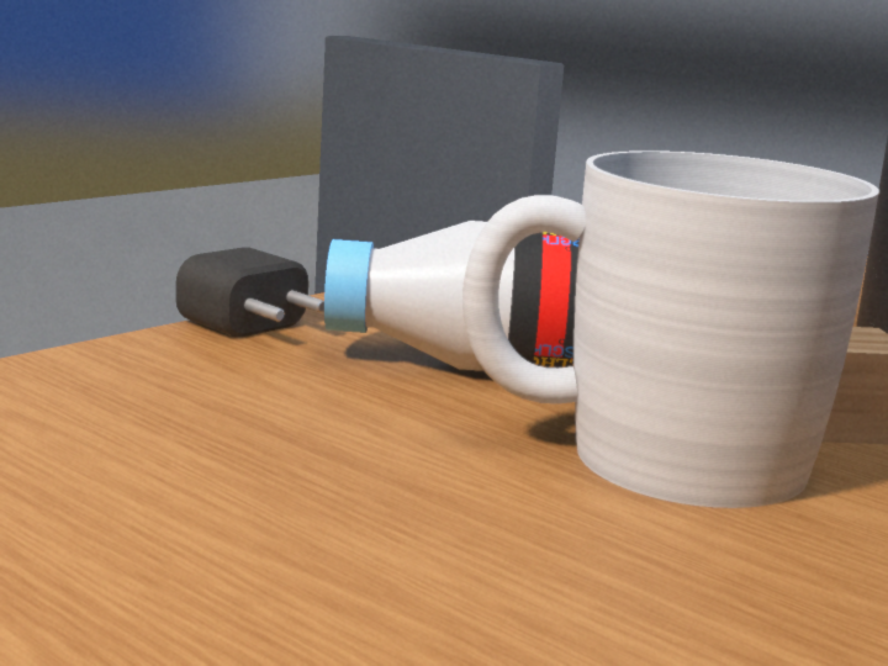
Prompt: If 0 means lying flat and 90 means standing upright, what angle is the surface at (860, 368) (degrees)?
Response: approximately 90°

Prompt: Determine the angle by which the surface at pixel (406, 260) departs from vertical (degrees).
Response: approximately 45°

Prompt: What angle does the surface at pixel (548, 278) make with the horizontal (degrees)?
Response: approximately 58°

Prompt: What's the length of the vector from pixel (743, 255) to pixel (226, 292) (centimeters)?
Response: approximately 19.1 cm

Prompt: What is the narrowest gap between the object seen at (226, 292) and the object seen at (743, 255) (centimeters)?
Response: approximately 9.7 cm

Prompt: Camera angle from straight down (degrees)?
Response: approximately 74°

